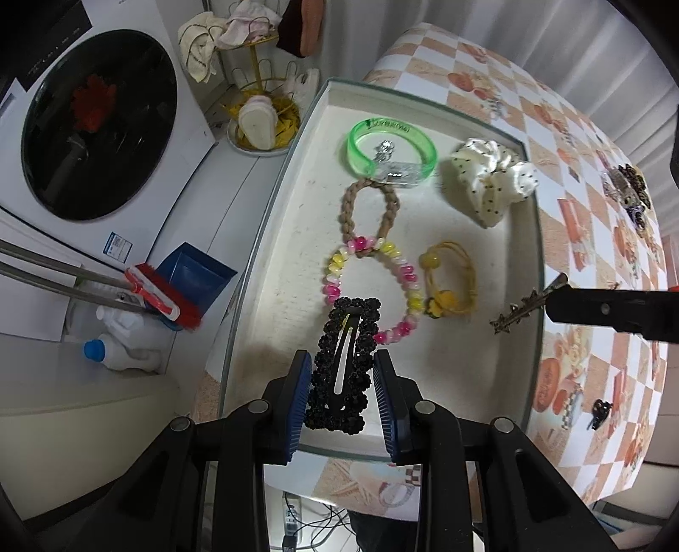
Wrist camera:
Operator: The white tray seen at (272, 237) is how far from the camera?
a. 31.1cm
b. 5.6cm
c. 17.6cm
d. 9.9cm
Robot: c. 17.6cm
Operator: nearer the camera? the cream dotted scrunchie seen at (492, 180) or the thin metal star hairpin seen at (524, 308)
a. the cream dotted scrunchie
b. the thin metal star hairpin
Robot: b. the thin metal star hairpin
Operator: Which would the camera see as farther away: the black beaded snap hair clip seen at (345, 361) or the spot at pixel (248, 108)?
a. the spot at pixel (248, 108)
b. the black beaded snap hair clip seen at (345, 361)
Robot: a. the spot at pixel (248, 108)
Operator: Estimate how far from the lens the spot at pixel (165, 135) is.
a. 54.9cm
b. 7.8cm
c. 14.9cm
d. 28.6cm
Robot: a. 54.9cm
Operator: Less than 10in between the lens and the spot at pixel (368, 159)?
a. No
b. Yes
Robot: b. Yes
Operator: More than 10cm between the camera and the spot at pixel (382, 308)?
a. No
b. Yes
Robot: b. Yes
